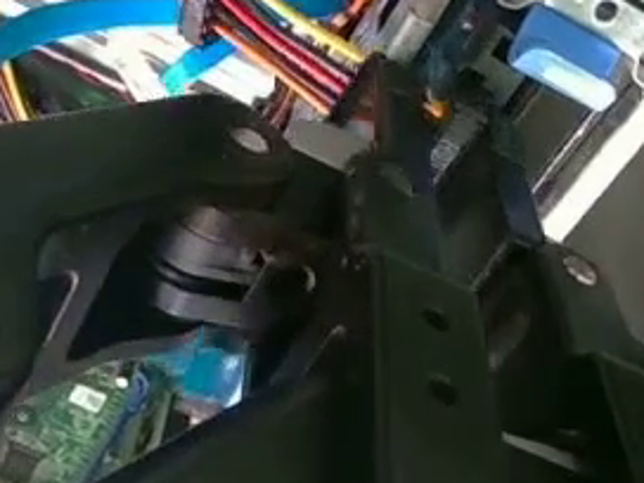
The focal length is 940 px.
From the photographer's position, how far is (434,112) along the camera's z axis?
14.9 centimetres

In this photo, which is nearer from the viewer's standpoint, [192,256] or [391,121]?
[192,256]

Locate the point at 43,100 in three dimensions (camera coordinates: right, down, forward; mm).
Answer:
(-77, -39, 263)

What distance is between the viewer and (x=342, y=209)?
113 mm

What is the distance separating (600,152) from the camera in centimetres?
15.5

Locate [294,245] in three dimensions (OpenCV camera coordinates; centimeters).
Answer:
(-0.3, 0.0, 10.9)

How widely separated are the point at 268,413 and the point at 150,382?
29.3cm

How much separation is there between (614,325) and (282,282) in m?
0.041

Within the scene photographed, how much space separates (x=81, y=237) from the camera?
89 mm

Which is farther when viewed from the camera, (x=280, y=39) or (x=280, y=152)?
(x=280, y=39)

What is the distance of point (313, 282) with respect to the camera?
0.358 ft

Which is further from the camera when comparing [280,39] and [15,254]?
[280,39]

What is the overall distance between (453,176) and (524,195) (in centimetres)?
1.5

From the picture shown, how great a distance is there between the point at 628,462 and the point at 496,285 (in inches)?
1.83

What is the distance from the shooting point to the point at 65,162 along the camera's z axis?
93mm

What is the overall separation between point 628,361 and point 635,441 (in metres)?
0.024

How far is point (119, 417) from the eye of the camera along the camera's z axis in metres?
0.389

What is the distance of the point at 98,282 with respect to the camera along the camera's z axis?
94 millimetres

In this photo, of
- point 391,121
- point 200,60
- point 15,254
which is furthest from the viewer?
point 200,60

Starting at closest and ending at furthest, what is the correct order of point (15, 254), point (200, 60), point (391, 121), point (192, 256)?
1. point (15, 254)
2. point (192, 256)
3. point (391, 121)
4. point (200, 60)

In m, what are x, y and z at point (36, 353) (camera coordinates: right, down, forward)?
(-0.022, 0.009, 0.073)

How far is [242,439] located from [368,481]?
1.2cm

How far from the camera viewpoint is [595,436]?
3.65 inches
